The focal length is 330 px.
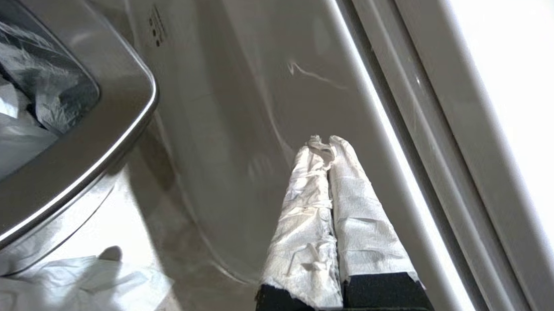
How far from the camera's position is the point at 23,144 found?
21.1cm

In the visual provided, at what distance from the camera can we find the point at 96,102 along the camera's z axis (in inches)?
8.36

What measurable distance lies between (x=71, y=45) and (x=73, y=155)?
0.075m

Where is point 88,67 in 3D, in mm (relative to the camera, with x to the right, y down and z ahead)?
(-120, -56, 217)

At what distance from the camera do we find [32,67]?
229mm

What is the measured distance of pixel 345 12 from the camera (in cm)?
13.9

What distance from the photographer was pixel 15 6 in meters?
0.208

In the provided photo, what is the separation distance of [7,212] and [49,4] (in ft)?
0.436

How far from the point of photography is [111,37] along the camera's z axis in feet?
0.729

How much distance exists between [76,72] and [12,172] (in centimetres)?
7.3

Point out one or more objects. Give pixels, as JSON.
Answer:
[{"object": "toilet bowl", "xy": [252, 132]}, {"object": "steel-rimmed bin", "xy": [96, 148]}]

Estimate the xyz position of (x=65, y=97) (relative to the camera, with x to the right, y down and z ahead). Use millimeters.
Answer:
(-136, -38, 219)

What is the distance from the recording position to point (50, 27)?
8.37 inches

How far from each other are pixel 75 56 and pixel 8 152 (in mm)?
72

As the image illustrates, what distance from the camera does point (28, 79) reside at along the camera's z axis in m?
0.237
